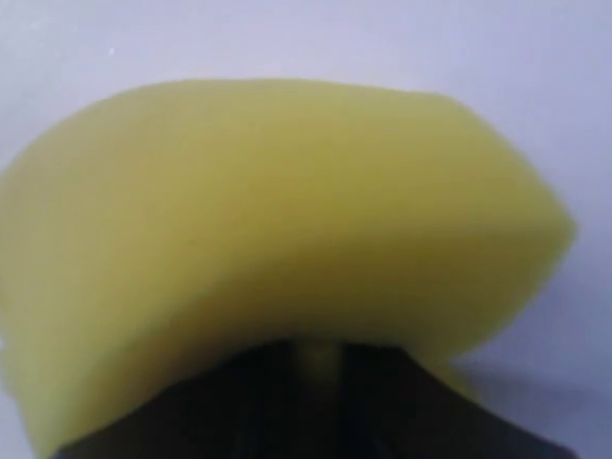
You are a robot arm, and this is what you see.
[request] Give me the range from the camera to point 373,368. Use cm. Tell me briefly.
[reply] About 8.8 cm from the camera.
[request] From this vantage point, how far off is point 166,37, in cm? Tell me briefly.
[reply] It's 9.1 cm away.
[request] How much is the distance from point 79,31 to point 294,295, in cm? Tell me briefly.
[reply] Roughly 6.3 cm in a straight line.
[request] Straight-line distance, point 166,37 to point 367,236, in cm? Tell me briefly.
[reply] Estimated: 5.2 cm.
